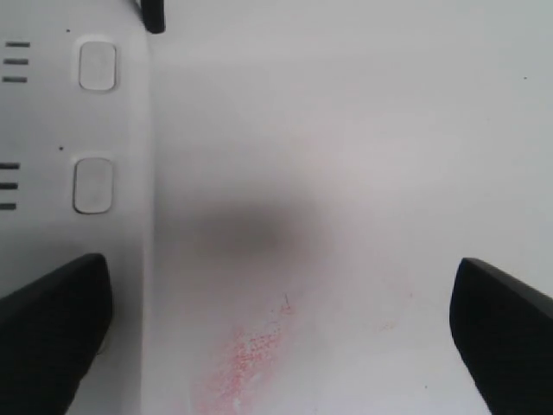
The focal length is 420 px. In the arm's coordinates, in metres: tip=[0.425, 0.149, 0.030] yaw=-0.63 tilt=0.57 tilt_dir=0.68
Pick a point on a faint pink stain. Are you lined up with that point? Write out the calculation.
Faint pink stain: pixel (251, 354)
Where the gripper would land: (257, 298)
Offset right in the picture ≈ -0.002 m
Offset up in the picture ≈ -0.021 m
Picture right, in the arm's axes = (cos(yaw), sin(yaw)) = (cos(-0.63), sin(-0.63)) = (0.808, -0.589)
Picture up, in the arm's axes = (-sin(yaw), cos(yaw)) = (0.589, 0.808)
Move = offset right · picture right + offset up · picture up = -0.002 · (0.808, -0.589) + (-0.021) · (0.589, 0.808) = (-0.014, -0.016) m
New position = tip + move = (0.425, 0.149) + (-0.014, -0.016) = (0.411, 0.133) m
Length of the move = √((-0.014)² + (-0.016)²) = 0.021 m
Lined up (within 0.02 m)? 0.021 ≥ 0.02, so no
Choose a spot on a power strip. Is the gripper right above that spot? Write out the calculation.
Power strip: pixel (52, 120)
Where the gripper would land: (257, 298)
Offset right in the picture ≈ -0.073 m
Offset up in the picture ≈ 0.057 m
Picture right, in the arm's axes = (cos(yaw), sin(yaw)) = (cos(-0.63), sin(-0.63)) = (0.808, -0.589)
Picture up, in the arm's axes = (-sin(yaw), cos(yaw)) = (0.589, 0.808)
Move = offset right · picture right + offset up · picture up = -0.073 · (0.808, -0.589) + 0.057 · (0.589, 0.808) = (-0.025, 0.089) m
New position = tip + move = (0.425, 0.149) + (-0.025, 0.089) = (0.400, 0.238) m
Length of the move = √((-0.025)² + 0.089²) = 0.092 m
Lined up (within 0.02 m)? 0.092 ≥ 0.02, so no
